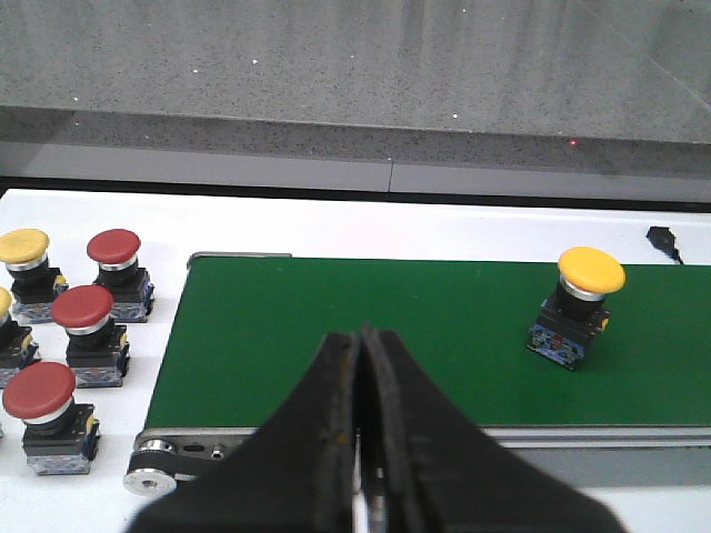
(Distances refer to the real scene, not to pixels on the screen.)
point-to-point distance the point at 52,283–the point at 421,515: 45.1 cm
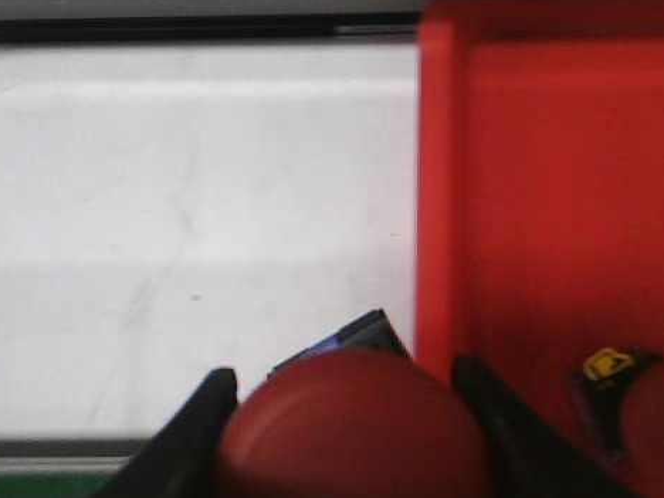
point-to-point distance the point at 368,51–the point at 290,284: 11.2 cm
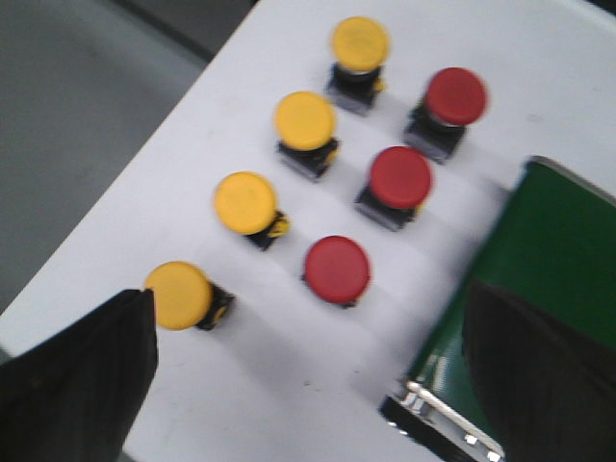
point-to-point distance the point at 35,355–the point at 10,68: 140.0 cm
